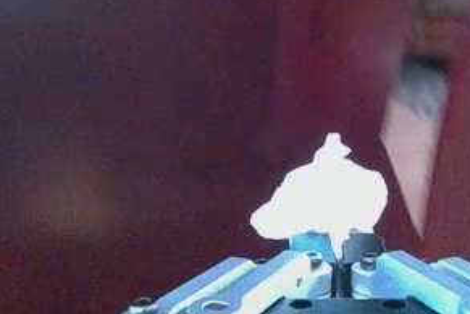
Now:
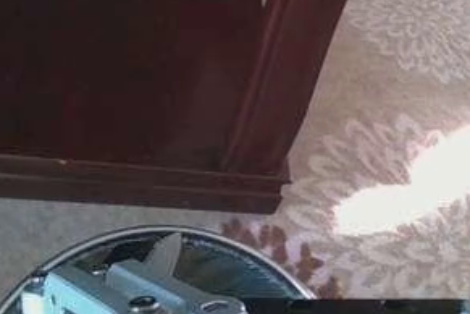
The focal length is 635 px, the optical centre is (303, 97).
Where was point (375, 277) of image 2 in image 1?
out of view
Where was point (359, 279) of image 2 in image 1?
out of view
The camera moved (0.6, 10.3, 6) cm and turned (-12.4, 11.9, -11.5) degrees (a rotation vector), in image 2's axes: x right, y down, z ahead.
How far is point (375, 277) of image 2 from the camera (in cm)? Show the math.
Same point in image 1: out of view, so can't triangulate
Depth ≈ 77.3 cm
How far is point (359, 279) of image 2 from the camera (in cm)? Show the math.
Same point in image 1: out of view, so can't triangulate
Depth ≈ 76.2 cm
